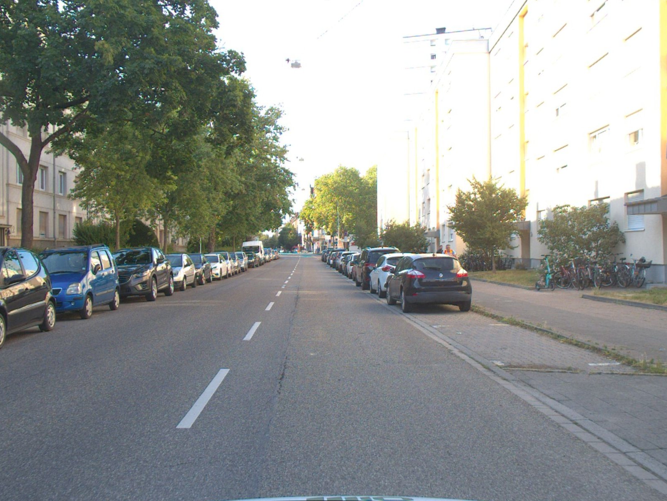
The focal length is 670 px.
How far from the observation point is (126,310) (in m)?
17.8

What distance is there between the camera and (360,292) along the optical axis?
27027 millimetres

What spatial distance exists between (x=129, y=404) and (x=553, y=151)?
31.3 metres

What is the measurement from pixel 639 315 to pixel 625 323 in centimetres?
192

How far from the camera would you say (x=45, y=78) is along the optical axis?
1748cm

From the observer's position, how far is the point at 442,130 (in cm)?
5656

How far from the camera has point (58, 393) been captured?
23.4 feet

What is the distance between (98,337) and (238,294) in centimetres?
1245

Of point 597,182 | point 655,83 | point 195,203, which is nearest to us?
point 655,83

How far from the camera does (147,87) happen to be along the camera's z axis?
17429 millimetres

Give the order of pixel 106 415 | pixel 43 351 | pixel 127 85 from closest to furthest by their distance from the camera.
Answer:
pixel 106 415
pixel 43 351
pixel 127 85

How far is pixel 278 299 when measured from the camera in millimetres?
22177

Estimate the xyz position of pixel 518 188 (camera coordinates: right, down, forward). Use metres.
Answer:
(11.27, -3.58, 41.09)

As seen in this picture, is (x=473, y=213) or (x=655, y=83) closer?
(x=655, y=83)

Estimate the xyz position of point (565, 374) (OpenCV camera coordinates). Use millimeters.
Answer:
(2875, 1468, 8406)

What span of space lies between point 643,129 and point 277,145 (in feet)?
184

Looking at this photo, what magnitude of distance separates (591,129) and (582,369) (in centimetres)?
2247

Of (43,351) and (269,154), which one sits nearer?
(43,351)

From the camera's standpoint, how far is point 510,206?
3390cm

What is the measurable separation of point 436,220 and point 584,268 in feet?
121

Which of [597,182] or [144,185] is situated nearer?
[597,182]

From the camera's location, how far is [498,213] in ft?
111

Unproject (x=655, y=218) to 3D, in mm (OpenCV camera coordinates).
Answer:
(10950, -1022, 23063)
